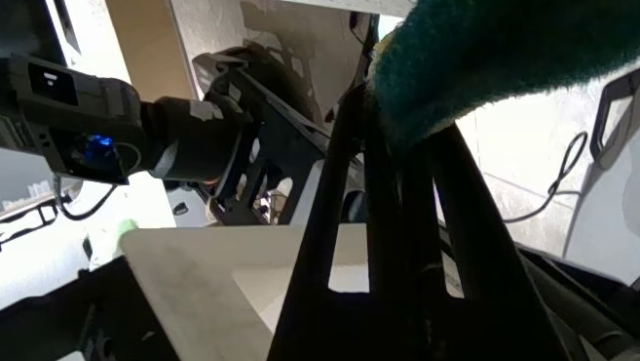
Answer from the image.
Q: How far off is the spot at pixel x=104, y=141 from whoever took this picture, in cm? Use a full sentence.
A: The range from the camera to the spot at pixel x=104, y=141 is 56.6 centimeters.
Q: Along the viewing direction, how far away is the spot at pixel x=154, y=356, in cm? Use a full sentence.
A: In this image, the depth of the spot at pixel x=154, y=356 is roughly 27.9 centimeters.
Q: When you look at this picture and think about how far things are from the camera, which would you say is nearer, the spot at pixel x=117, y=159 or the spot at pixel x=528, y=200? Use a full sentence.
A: Of the spot at pixel x=117, y=159 and the spot at pixel x=528, y=200, the shallower in depth is the spot at pixel x=117, y=159.
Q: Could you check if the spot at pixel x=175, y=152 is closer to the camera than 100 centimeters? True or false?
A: True
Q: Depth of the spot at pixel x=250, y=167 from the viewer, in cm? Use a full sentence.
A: The distance from the camera to the spot at pixel x=250, y=167 is 66.0 centimeters.
